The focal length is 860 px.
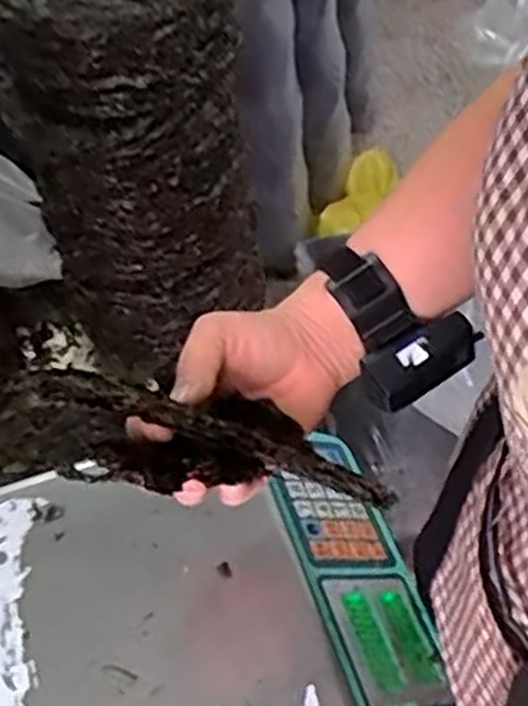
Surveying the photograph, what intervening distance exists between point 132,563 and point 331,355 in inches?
7.94

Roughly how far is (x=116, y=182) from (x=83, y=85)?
0.309ft

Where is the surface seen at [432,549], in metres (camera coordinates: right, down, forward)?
(0.105, 0.122, 0.532)

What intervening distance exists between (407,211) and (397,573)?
0.277 m

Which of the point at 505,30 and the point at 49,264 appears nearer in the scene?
the point at 49,264

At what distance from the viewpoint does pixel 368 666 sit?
1.817 ft

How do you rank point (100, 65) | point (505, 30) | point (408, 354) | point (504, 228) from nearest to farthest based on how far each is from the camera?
point (504, 228) → point (408, 354) → point (100, 65) → point (505, 30)

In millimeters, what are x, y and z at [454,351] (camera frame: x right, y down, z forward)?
(111, -1, 496)

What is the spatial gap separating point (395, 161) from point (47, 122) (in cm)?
140.3

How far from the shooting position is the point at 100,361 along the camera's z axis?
96.5 cm

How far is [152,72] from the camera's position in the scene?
709 mm

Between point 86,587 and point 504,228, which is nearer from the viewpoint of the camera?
point 504,228

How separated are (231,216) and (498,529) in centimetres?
51.4

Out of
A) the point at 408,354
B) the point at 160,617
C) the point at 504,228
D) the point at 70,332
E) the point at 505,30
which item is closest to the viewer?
the point at 504,228

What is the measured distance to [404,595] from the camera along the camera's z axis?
2.031ft

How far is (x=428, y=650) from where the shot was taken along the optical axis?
0.593 meters

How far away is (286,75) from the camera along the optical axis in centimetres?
151.2

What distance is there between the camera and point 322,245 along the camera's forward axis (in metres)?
1.719

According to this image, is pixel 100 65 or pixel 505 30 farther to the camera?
pixel 505 30

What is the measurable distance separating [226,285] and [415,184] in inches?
16.24

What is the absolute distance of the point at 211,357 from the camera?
0.474 meters

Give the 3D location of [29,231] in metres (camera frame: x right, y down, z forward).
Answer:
(-0.255, -0.132, 0.955)

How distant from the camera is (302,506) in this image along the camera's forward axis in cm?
62.8
